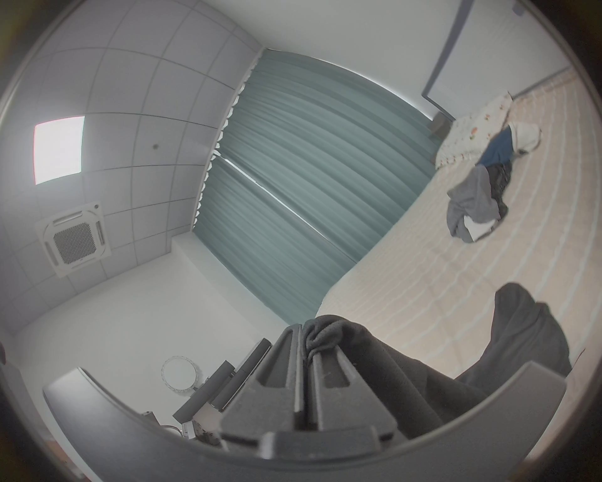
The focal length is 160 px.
Prompt: So how far away from us is the spot at pixel (259,205) in this picture?
(a) 45 cm (b) 21 cm (c) 97 cm (d) 208 cm
Response: d

Prompt: Is the spot at pixel (363,278) further away from the camera than the spot at pixel (431,312)?
(a) Yes (b) No
Response: a

Prompt: How much distance separates the camera from the spot at pixel (264,122)?
(a) 169 cm (b) 304 cm
Response: a

